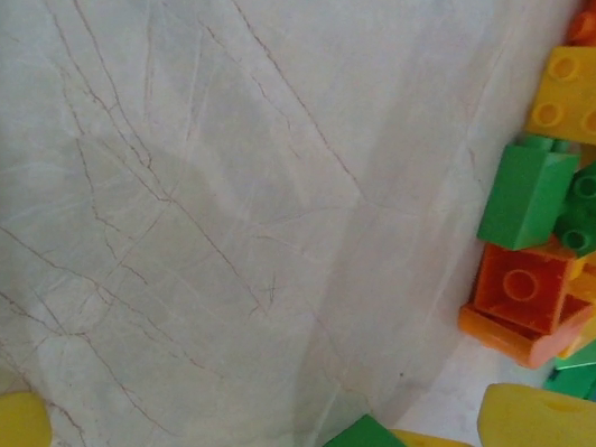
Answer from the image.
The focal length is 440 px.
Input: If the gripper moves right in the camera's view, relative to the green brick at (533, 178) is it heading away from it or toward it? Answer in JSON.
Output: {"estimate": "toward it"}
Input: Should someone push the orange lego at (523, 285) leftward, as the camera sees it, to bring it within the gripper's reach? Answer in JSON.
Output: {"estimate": "yes"}
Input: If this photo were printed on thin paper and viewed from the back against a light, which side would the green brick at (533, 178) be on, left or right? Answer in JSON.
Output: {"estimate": "left"}
